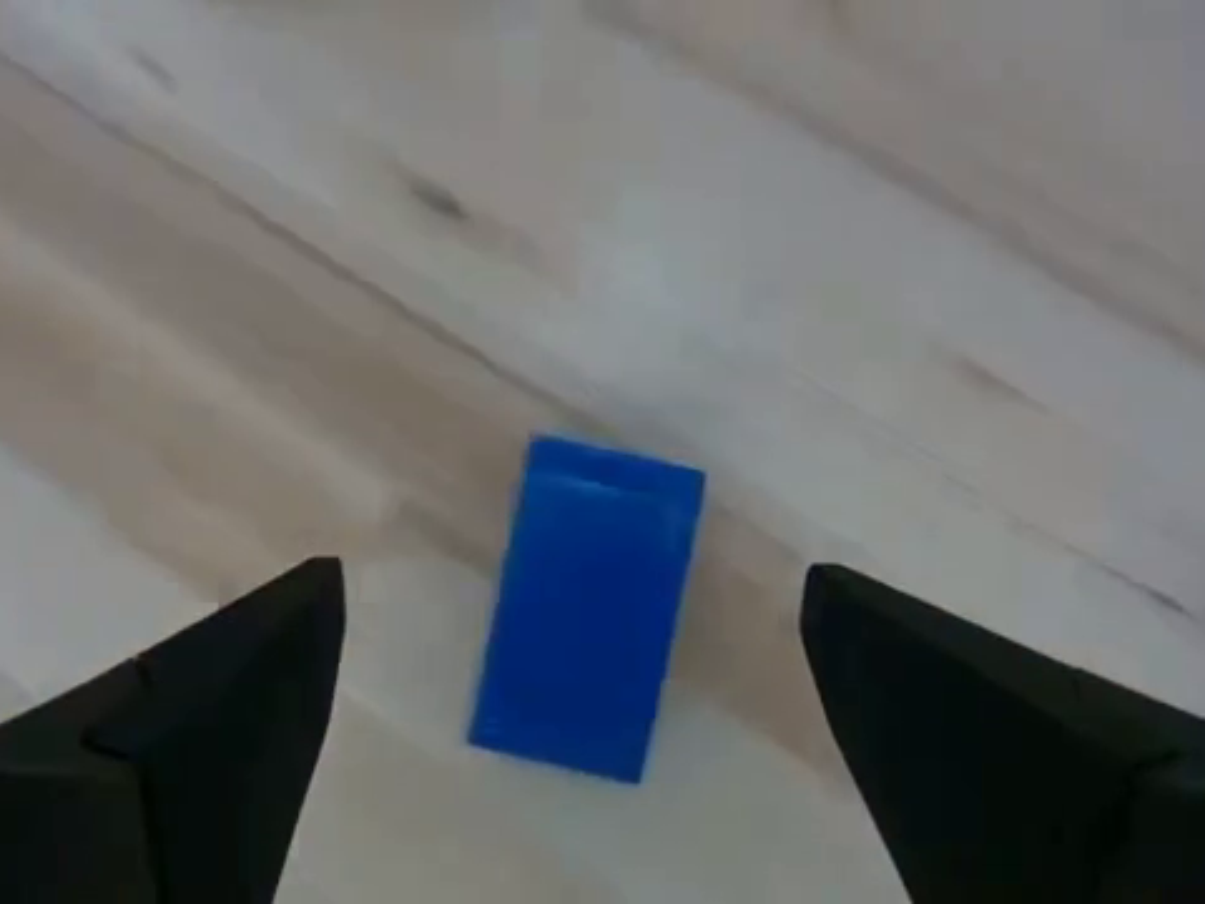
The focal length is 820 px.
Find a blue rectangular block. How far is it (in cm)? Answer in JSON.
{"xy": [608, 503], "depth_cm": 16.1}
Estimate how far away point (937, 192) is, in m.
0.17
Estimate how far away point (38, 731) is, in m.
0.06
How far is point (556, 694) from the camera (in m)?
0.16
